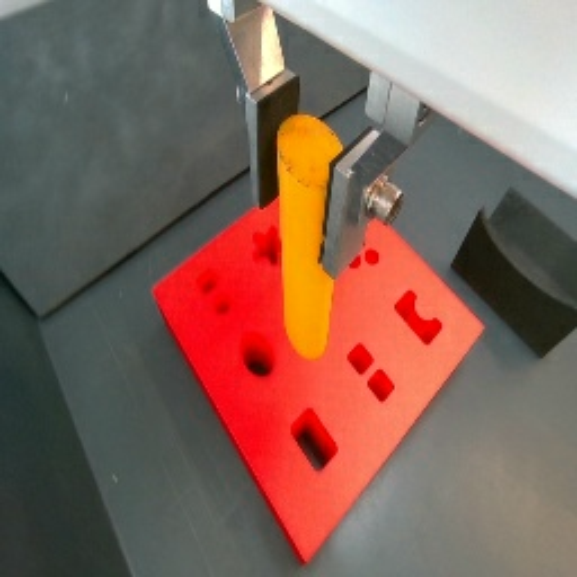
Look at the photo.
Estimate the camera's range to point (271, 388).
Approx. 305 millimetres

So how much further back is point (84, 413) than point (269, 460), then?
Approx. 64 millimetres

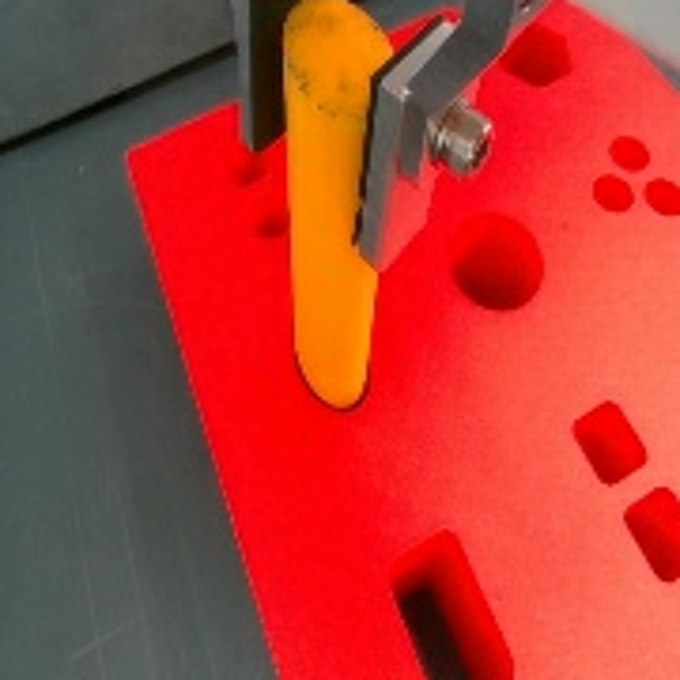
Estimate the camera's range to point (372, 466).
Approx. 195 millimetres

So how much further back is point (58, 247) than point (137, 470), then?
Approx. 45 millimetres

